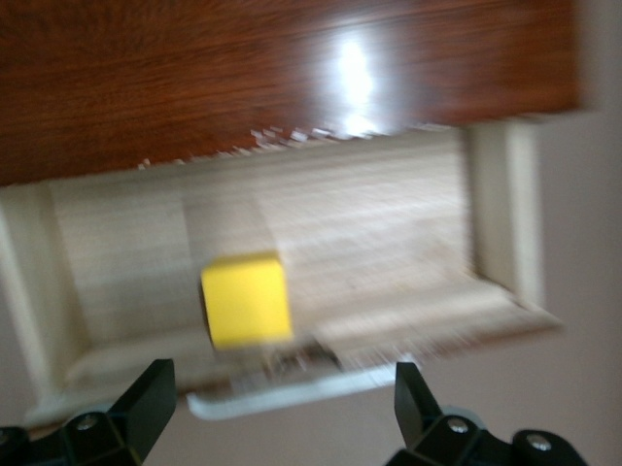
Relative to the camera, pixel 330,203 sits at a depth of 279 millimetres.
The depth of pixel 437,36 is 187 millimetres.
Pixel 215,173 appears at a camera distance of 266 millimetres.
The z-distance from the camera to pixel 67,274 is 259 millimetres.
In this image, pixel 446,321 is behind pixel 124,406 by roughly 132 millimetres.
Seen from the camera, pixel 520,138 lies at a depth of 238 millimetres.
